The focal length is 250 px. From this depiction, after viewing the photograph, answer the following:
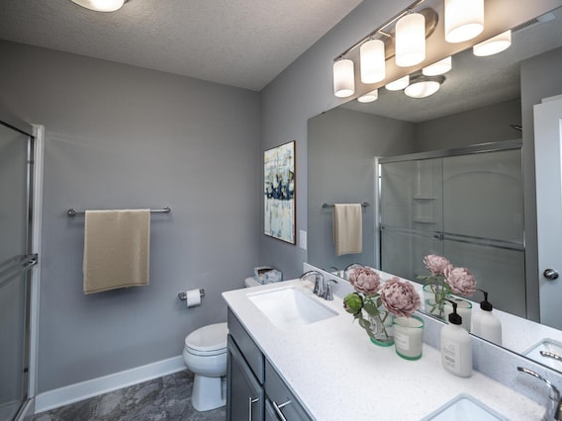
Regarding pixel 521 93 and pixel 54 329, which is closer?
pixel 521 93

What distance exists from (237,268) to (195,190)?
80 cm

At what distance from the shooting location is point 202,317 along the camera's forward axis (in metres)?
2.20

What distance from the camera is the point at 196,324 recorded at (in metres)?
2.18

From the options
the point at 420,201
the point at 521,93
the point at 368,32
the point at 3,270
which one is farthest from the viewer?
the point at 3,270

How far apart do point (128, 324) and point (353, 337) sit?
5.85 ft

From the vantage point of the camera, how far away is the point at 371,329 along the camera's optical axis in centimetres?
94

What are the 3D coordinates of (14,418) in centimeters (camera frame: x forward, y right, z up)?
(154, -158, -124)

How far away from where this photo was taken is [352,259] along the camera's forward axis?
4.58ft

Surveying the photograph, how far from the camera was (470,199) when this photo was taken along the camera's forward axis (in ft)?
2.86

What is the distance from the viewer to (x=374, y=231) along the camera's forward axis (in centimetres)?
125

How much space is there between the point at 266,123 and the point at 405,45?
4.74ft

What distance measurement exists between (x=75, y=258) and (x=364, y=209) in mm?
2002

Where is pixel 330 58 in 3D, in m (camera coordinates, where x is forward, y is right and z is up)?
(1.49, 0.30, 0.90)

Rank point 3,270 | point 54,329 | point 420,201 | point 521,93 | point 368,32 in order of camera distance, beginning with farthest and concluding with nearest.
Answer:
point 54,329 → point 3,270 → point 368,32 → point 420,201 → point 521,93

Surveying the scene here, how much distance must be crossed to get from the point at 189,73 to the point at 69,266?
1.70 m

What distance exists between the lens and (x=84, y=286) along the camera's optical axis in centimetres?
173

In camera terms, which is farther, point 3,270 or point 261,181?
point 261,181

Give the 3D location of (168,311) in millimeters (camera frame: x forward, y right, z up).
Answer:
(2082, -909, -824)

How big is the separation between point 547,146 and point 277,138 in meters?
1.63

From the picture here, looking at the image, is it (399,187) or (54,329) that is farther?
(54,329)

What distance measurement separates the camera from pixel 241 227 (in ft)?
7.74

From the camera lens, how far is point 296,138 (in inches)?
71.2
